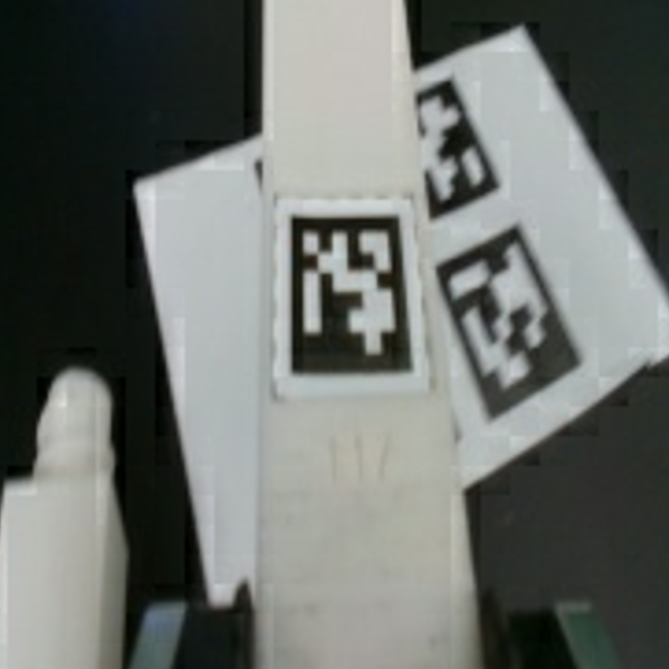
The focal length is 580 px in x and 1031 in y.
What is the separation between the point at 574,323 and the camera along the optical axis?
0.834ft

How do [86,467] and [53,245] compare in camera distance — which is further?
[53,245]

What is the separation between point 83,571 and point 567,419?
18.1cm

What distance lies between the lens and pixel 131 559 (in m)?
0.202

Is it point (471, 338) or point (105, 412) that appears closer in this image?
point (105, 412)

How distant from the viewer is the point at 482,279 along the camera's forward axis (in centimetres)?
25.9

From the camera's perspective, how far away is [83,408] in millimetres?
193

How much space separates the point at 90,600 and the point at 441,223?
17.2 centimetres

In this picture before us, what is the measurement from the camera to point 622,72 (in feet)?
1.053

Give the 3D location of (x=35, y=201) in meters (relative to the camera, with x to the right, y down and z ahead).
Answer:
(-0.130, -0.032, 0.256)

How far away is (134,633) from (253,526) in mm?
43

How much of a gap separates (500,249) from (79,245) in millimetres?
185

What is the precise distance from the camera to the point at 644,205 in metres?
0.285

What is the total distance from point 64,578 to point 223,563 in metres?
0.053

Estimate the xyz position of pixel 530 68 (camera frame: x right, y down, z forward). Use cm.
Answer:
(10.6, -8.1, 31.5)

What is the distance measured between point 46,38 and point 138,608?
0.184 meters

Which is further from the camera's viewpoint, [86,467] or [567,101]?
[567,101]

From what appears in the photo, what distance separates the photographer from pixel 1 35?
293mm

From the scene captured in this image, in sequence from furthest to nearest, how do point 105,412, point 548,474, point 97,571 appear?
point 548,474 → point 105,412 → point 97,571

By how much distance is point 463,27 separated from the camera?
324mm

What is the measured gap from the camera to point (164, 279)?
0.246m

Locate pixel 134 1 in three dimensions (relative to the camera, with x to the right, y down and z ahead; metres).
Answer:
(-0.105, -0.099, 0.310)

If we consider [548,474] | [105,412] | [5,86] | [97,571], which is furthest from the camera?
[5,86]
